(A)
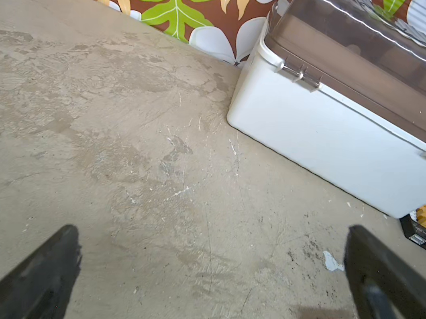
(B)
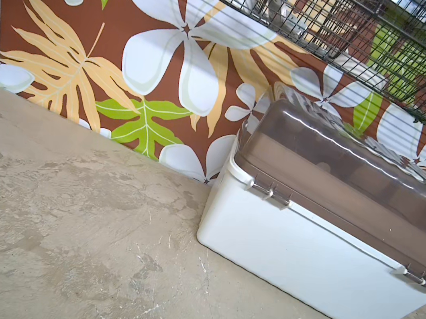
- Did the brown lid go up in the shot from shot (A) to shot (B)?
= no
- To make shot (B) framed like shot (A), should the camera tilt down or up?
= down
